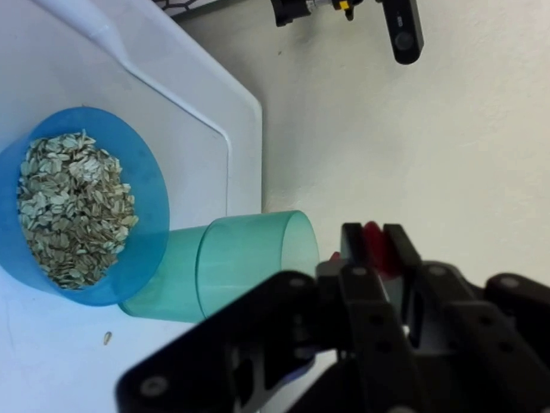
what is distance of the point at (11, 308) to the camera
about 25.5cm
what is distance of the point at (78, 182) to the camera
about 29.9cm
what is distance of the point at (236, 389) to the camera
about 8.9cm
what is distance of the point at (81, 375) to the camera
about 29.6cm
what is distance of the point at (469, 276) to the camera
about 52.6cm
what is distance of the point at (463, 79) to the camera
about 57.7cm
